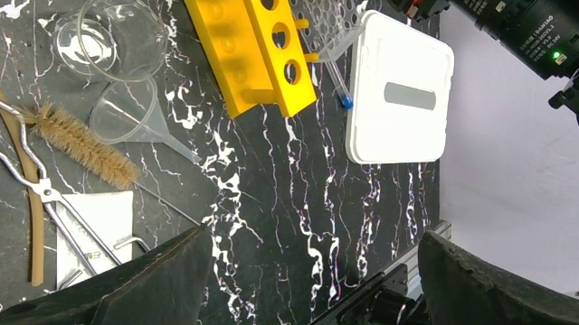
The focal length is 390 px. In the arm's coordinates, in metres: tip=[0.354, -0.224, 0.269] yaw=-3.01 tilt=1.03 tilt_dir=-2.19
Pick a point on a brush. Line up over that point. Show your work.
Brush: at (60, 127)
Where the gripper would land: (87, 169)
Error right in the picture ≈ -0.017 m
Error up in the picture ≈ 0.032 m
Picture right, in the arm's axes = (cos(yaw), sin(yaw)) = (cos(-3.01), sin(-3.01)) = (-0.991, -0.131)
Picture up, in the arm's axes = (-sin(yaw), cos(yaw)) = (0.131, -0.991)
Move = error right × picture right + error up × picture up = -0.017 × (-0.991, -0.131) + 0.032 × (0.131, -0.991) = (0.021, -0.029) m
New position = tip + move = (0.354, -0.224) + (0.021, -0.029) = (0.375, -0.253) m
Distance to move = √(0.021² + (-0.029)²) = 0.036 m
Lined up before the move (within 0.02 m)? 0.036 ≥ 0.02, so no
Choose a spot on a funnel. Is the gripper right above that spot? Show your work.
Funnel: at (126, 114)
Where the gripper would land: (87, 169)
Error right in the picture ≈ 0.038 m
Error up in the picture ≈ 0.041 m
Picture right, in the arm's axes = (cos(yaw), sin(yaw)) = (cos(-3.01), sin(-3.01)) = (-0.991, -0.131)
Picture up, in the arm's axes = (-sin(yaw), cos(yaw)) = (0.131, -0.991)
Move = error right × picture right + error up × picture up = 0.038 × (-0.991, -0.131) + 0.041 × (0.131, -0.991) = (-0.032, -0.046) m
New position = tip + move = (0.354, -0.224) + (-0.032, -0.046) = (0.322, -0.270) m
Distance to move = √((-0.032)² + (-0.046)²) = 0.056 m
Lined up (within 0.02 m)? 0.056 ≥ 0.02, so no
